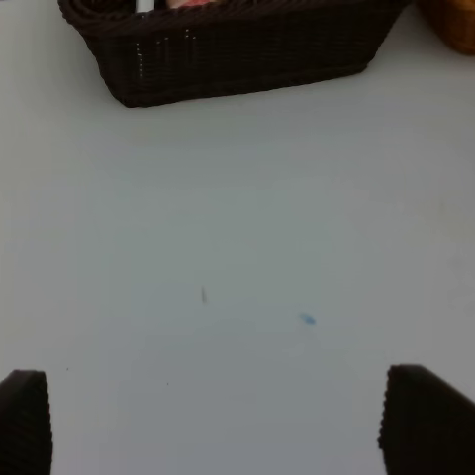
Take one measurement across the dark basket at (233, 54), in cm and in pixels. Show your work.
Real size ≈ 25.0 cm
Edges: (92, 53), (375, 53)
Size in pixels = 375 - 92 = 283 px
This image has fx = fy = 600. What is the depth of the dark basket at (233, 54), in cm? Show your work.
Depth = focal length * real size / size in pixels = 600 * 25.0 / 283 = 53.0 cm
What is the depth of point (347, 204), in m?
0.479
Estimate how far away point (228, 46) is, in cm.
48.7
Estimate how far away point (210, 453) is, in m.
0.358
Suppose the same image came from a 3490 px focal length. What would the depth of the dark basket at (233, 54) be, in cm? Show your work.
Depth = focal length * real size / size in pixels = 3490 * 25.0 / 283 = 308.3 cm
